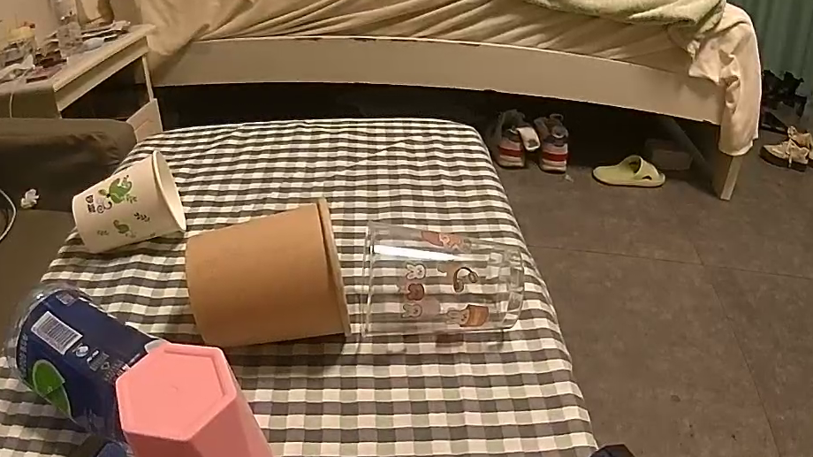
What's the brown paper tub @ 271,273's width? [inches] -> 3.5in
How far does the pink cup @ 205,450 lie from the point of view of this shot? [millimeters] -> 193mm
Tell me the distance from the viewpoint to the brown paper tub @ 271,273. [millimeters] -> 300mm
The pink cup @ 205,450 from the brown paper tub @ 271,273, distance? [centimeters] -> 12.7cm
